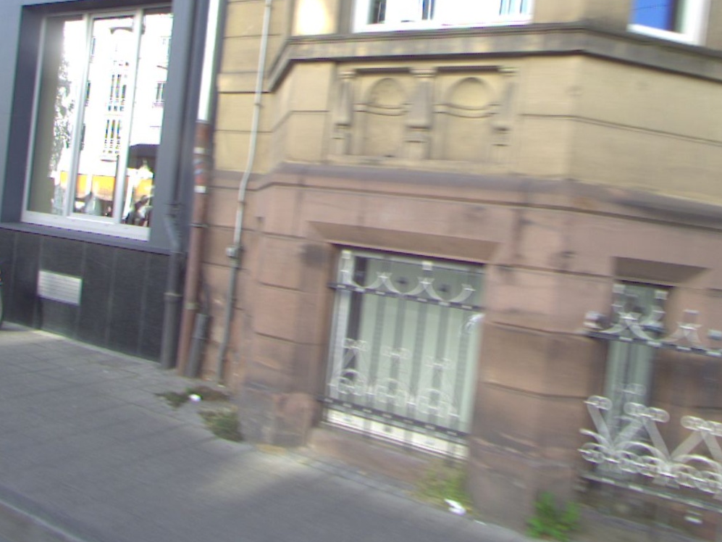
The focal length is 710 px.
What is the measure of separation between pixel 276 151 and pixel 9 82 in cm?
426

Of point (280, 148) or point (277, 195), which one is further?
point (280, 148)

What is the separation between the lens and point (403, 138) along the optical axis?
4.48 metres

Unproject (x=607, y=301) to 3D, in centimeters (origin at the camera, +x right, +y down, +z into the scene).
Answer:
(133, 15, 384)

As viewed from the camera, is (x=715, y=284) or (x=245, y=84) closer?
(x=715, y=284)

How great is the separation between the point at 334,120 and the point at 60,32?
5.45m

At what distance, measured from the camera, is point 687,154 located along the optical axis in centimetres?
401

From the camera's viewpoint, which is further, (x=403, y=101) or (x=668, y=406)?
(x=403, y=101)

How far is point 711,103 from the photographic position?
4.00 meters

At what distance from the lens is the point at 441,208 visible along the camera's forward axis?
413 cm

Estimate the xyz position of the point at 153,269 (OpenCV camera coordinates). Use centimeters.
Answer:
(-193, -2, 668)

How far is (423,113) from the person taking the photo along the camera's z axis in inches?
169

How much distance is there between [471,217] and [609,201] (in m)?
0.74

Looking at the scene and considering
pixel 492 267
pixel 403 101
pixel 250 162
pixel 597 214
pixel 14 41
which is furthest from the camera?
pixel 14 41

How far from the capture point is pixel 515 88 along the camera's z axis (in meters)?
3.99

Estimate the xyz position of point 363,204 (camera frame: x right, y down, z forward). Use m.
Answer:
(0.02, -0.39, 4.38)

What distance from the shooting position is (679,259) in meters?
3.93

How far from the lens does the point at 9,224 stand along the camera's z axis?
7841mm

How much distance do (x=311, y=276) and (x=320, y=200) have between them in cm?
48

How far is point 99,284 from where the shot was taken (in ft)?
23.2

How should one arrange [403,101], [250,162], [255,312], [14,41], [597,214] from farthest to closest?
[14,41], [250,162], [255,312], [403,101], [597,214]

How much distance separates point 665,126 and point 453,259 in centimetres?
137

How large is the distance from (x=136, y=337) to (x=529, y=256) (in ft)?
14.0
